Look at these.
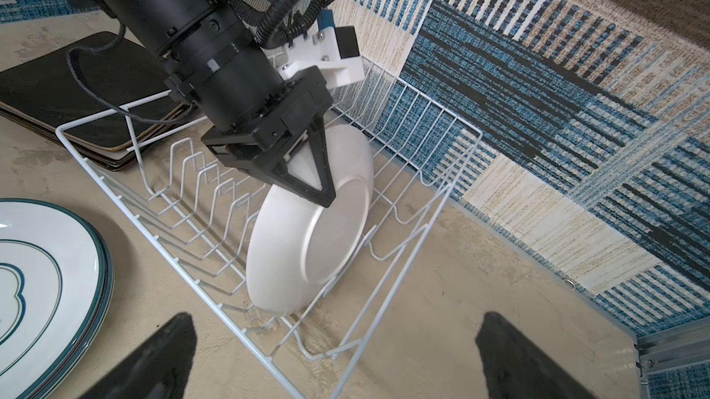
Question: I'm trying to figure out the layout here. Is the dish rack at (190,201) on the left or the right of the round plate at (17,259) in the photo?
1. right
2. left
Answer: 1

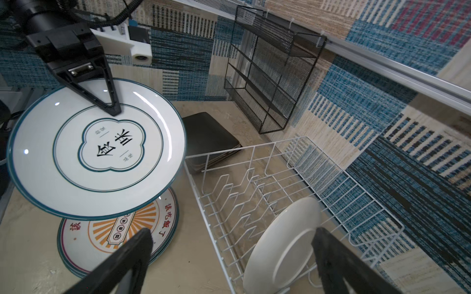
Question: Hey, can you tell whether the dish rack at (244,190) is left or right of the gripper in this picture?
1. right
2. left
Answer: 1

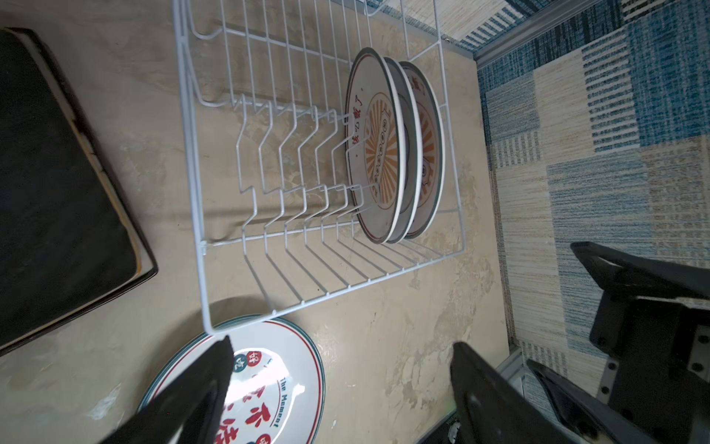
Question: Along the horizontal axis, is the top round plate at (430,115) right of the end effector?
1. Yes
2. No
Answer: 1

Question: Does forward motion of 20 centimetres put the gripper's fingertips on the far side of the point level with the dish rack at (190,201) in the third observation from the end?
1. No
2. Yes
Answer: 1

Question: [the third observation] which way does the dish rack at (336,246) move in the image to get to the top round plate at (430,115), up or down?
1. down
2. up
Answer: 2

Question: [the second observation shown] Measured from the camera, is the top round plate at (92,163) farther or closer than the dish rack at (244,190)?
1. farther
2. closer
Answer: 2

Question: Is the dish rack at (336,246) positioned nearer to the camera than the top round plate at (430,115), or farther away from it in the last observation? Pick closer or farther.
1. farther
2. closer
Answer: 1

